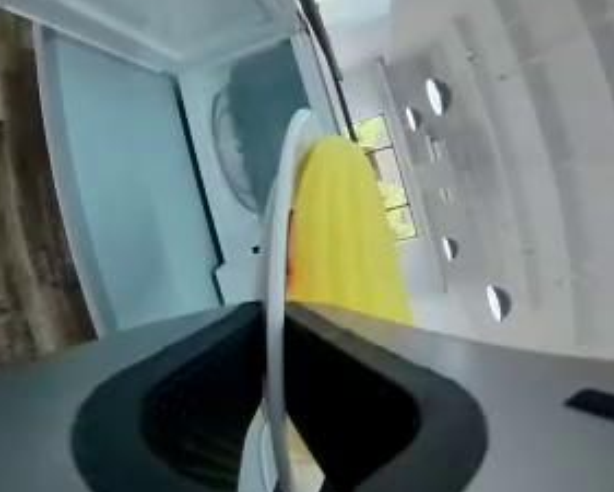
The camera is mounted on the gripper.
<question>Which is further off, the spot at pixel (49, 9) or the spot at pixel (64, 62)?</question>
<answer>the spot at pixel (64, 62)</answer>
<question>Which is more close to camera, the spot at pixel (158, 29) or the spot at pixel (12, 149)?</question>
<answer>the spot at pixel (158, 29)</answer>
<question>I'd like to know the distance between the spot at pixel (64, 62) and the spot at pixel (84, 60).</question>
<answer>3.2 centimeters</answer>
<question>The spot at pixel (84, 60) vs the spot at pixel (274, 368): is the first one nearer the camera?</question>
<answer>no</answer>
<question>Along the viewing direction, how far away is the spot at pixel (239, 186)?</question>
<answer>55.5 centimeters</answer>
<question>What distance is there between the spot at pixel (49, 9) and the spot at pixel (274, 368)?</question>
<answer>36.1 centimeters</answer>
